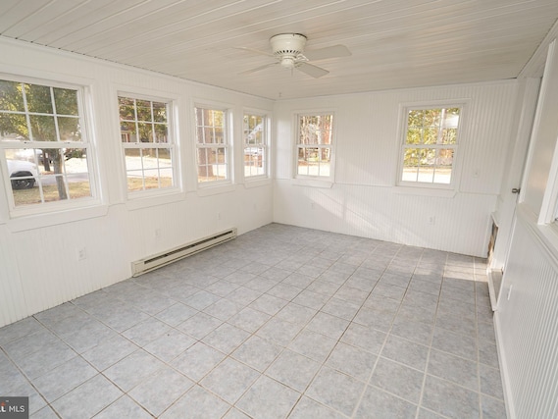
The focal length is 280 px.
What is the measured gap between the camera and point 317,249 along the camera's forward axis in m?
4.56

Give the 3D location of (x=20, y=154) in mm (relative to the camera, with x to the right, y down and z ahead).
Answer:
(-2400, -508, 2603)

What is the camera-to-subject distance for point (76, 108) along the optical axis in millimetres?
2945

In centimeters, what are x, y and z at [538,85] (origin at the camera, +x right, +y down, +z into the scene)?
(285, -136, 318)

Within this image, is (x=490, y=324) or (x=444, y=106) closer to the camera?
(x=490, y=324)

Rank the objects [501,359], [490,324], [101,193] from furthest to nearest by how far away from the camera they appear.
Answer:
[101,193]
[490,324]
[501,359]

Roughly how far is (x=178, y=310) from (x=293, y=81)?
3.23 meters

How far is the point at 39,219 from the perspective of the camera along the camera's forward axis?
2.67 metres

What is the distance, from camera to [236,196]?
5.11m

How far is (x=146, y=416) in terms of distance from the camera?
5.60 feet

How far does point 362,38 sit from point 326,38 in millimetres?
301

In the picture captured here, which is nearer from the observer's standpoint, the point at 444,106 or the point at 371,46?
the point at 371,46

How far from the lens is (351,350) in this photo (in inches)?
90.8

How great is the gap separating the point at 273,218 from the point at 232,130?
2164 mm

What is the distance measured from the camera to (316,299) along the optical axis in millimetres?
3065

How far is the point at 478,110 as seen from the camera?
158 inches

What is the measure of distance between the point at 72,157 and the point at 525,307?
407 cm

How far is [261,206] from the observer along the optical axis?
5784mm

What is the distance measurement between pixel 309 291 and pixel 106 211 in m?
2.47

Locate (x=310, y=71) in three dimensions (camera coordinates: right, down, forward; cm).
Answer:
(28, -125, 257)

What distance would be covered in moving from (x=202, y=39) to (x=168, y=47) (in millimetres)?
425

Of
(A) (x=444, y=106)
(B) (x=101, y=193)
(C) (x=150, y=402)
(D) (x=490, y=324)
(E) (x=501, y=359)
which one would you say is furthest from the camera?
(A) (x=444, y=106)
